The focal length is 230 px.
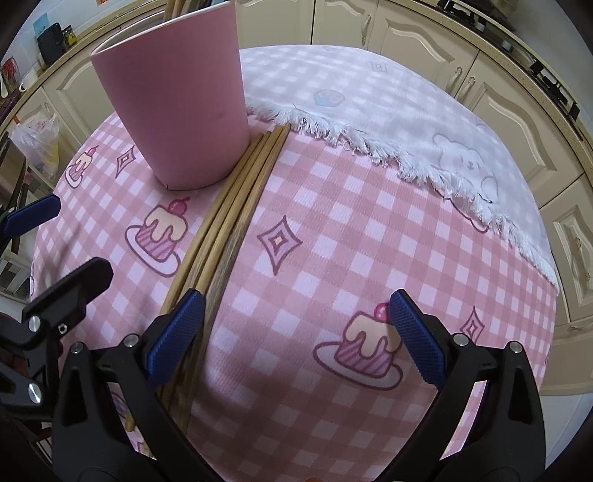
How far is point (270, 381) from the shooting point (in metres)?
0.101

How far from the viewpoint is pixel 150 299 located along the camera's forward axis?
0.113 m

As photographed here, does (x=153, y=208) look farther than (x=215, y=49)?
Yes

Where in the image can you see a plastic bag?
[37,137]

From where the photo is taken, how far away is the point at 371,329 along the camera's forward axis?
0.374ft

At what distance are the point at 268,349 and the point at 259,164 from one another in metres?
0.114

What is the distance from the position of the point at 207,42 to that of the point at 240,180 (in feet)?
0.295

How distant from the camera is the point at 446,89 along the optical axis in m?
0.483

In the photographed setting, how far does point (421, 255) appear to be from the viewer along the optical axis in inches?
5.19

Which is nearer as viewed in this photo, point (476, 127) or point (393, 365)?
point (393, 365)

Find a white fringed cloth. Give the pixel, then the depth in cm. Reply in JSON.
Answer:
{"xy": [408, 122], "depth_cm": 17.9}

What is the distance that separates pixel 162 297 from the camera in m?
0.115

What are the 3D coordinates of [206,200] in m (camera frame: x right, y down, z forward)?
(-0.060, -0.018, 0.141)

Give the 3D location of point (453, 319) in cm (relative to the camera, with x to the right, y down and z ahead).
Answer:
(10.1, 5.9, 11.5)

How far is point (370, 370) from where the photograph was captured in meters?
0.104

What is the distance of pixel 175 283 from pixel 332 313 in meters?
0.091

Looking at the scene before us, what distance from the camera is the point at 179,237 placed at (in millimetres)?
130

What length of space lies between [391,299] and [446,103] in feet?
0.810

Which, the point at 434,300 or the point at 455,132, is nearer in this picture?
the point at 434,300
